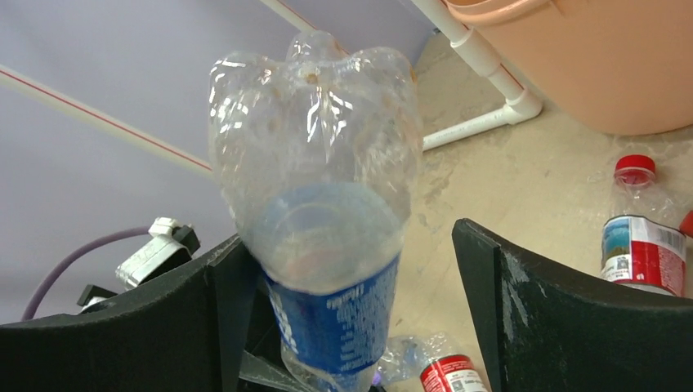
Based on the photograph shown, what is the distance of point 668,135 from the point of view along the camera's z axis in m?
0.333

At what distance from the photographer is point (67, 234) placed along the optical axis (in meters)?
0.633

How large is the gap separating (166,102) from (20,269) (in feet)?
1.259

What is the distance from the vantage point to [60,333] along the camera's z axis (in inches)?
2.05

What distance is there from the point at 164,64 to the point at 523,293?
2.530ft

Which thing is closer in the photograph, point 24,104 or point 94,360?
point 94,360

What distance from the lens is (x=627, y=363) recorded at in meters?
0.059

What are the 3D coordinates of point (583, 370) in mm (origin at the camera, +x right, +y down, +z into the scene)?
(46, 34, 69)

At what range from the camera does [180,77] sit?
69.2 centimetres

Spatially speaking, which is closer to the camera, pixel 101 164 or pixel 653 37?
pixel 653 37

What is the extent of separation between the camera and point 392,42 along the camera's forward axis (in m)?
0.905

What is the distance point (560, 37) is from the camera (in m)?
0.271

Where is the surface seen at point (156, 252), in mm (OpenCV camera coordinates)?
(-137, 36, 245)

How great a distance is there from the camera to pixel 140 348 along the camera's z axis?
70 millimetres

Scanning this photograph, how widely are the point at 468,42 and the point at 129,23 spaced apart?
24.17 inches

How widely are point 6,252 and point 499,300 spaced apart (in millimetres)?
804

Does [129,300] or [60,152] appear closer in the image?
[129,300]

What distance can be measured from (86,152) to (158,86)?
0.176m

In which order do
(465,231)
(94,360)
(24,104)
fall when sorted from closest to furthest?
(94,360) < (465,231) < (24,104)

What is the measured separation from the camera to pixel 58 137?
2.006 ft

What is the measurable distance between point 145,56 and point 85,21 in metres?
0.101

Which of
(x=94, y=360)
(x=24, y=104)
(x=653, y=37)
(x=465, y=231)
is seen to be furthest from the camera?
(x=24, y=104)

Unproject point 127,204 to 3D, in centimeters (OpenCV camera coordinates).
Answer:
(-43.0, 0.7, 67.2)
